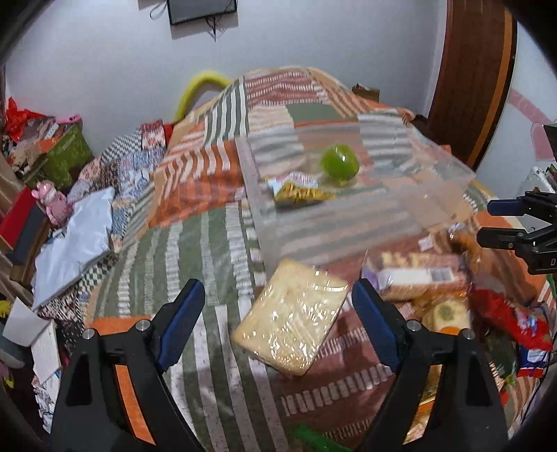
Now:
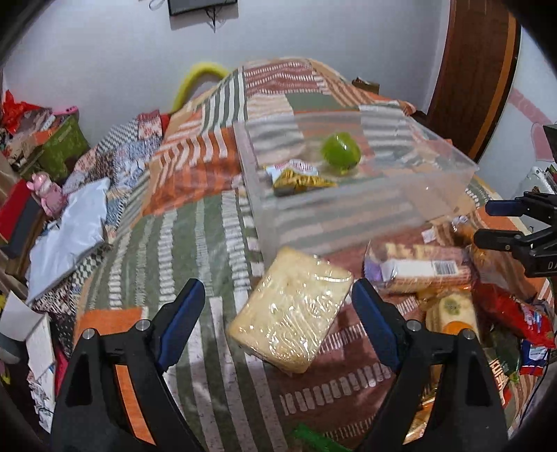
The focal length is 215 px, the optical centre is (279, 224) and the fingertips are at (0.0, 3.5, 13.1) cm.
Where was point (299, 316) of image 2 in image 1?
[298, 323]
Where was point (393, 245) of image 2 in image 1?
[390, 255]
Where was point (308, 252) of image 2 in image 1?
[308, 263]
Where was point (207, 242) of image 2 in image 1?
[212, 254]
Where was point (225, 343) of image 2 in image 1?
[230, 349]
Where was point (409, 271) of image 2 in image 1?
[405, 278]
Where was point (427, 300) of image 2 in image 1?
[423, 305]
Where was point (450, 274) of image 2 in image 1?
[445, 280]
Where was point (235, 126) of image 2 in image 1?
[236, 139]
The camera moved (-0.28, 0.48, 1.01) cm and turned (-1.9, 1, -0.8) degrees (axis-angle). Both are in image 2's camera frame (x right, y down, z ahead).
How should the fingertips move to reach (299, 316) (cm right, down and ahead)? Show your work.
Match in image 1: (298, 323)
Lens distortion: small
Without the rotation = (298, 323) rotated by (1.9, -1, 0.8) degrees = (293, 315)
Parallax in x = 293 − 299 = -6 px, too small to triangulate
Estimated depth ≈ 12.0 cm
Right of the camera ≈ 1.2 cm
Down from the camera ≈ 5.5 cm
Offset = (right, down, depth) − fingertips = (1.2, 5.5, 12.0) − (0.0, 3.5, 13.1) = (1.2, 2.0, -1.1) cm
Would the fingertips close on that exact spot? maybe
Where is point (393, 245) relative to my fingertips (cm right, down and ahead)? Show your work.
Match in image 1: (390, 255)
Lens distortion: too large to triangulate
Estimated depth ≈ 16.2 cm
Right of the camera ≈ 9.6 cm
Down from the camera ≈ 1.8 cm
Offset = (right, down, depth) − fingertips = (9.6, 1.8, 16.2) − (0.0, 3.5, 13.1) = (9.6, -1.7, 3.1) cm
Would the fingertips close on that exact spot? no
